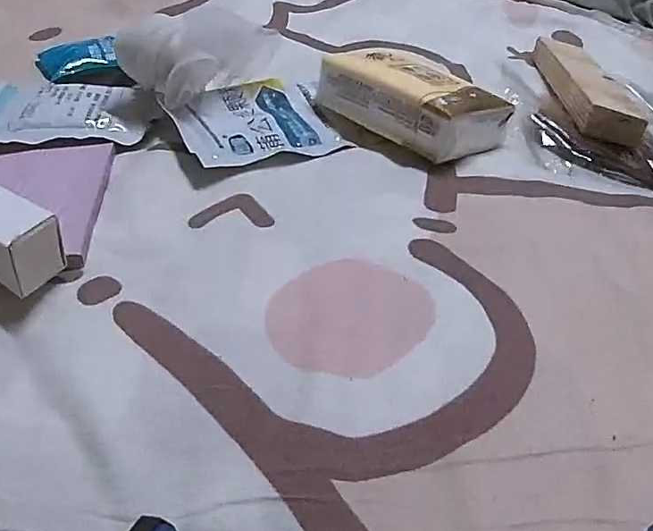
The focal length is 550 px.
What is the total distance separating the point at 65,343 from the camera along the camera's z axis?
13.5 centimetres

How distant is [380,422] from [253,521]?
0.038 meters

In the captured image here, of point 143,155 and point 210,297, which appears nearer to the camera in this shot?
point 210,297

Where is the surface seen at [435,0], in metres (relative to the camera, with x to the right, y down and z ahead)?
(0.071, -0.196, 0.363)

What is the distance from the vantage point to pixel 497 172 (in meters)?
0.216

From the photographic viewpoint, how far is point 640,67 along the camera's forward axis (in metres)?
0.344

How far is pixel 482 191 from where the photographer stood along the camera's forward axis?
204 mm

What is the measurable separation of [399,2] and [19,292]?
0.324 m

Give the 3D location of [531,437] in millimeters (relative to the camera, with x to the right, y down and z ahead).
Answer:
(49, 40, 120)

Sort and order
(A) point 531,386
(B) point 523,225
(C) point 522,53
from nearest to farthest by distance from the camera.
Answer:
(A) point 531,386, (B) point 523,225, (C) point 522,53

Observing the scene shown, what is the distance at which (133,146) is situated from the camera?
0.714 ft

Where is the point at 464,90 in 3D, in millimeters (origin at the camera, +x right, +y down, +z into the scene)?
(56, -76, 222)

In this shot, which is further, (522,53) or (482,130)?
(522,53)

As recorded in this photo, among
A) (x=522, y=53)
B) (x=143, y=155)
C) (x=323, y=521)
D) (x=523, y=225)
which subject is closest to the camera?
(x=323, y=521)

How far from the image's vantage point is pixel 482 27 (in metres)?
0.349

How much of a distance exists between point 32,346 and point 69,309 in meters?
0.016

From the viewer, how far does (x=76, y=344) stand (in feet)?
0.444

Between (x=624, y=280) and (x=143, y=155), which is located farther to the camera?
(x=143, y=155)

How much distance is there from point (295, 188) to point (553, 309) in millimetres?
98

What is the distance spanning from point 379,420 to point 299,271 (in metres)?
0.055

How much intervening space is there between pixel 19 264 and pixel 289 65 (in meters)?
0.195

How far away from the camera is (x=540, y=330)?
5.83 inches

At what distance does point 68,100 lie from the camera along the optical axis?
0.228m
